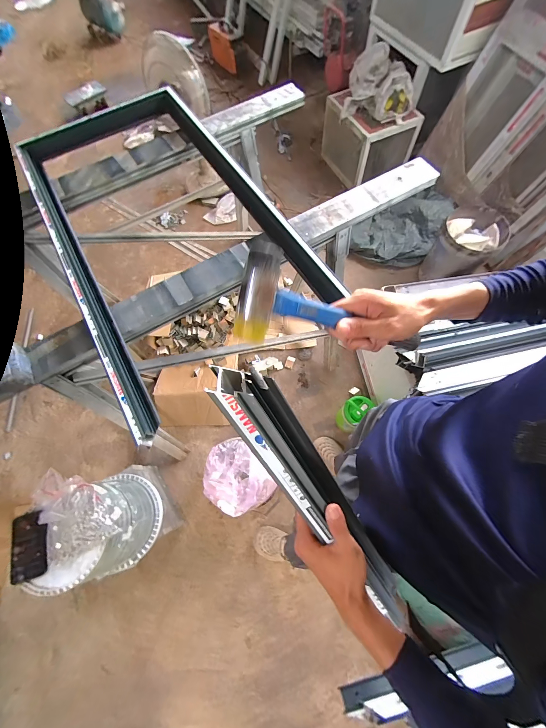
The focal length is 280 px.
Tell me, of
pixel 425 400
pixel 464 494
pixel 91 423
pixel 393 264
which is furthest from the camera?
pixel 393 264

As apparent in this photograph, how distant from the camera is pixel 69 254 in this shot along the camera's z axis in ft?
2.493

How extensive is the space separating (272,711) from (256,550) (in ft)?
1.751

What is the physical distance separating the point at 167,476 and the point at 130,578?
43.0cm

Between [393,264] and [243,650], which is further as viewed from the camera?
[393,264]

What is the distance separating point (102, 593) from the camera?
119.4 cm

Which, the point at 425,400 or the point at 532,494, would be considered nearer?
the point at 532,494

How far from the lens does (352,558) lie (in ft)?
1.082

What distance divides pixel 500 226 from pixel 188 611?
2.182 m

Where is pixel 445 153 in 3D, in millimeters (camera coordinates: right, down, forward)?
(976, -1190, 1566)

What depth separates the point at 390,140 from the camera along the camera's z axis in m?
1.531

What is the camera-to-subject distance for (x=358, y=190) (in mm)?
862

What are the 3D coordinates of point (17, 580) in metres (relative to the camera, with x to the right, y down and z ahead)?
(-0.634, 0.538, 0.688)

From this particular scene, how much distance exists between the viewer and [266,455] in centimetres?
27.4

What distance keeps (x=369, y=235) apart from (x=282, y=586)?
1887mm

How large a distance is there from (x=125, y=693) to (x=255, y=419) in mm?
1541

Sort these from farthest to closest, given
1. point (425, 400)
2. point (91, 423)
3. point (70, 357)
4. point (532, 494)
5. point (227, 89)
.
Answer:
point (227, 89), point (91, 423), point (70, 357), point (425, 400), point (532, 494)

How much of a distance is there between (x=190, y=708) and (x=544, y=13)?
295.2cm

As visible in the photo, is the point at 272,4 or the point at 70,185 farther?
the point at 272,4

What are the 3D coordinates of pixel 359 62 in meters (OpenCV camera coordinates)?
(0.433, -1.504, 1.377)

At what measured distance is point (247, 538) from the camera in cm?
124.0

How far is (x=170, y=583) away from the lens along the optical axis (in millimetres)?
1201

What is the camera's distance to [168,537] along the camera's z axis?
1.239 meters
